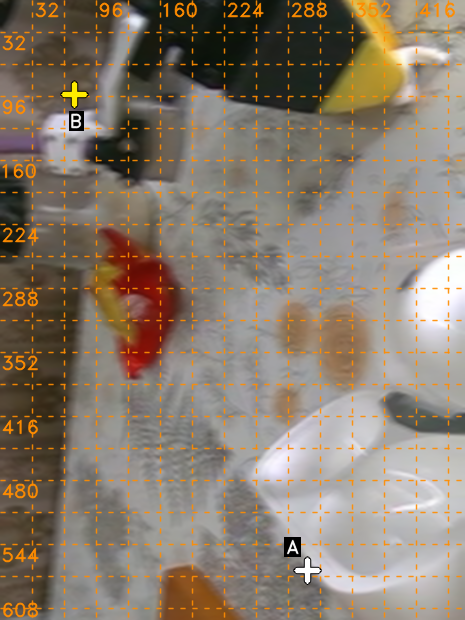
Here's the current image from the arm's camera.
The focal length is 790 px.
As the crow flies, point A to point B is 0.455 meters.
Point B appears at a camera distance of 0.677 meters.
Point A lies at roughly 0.383 meters from the camera.
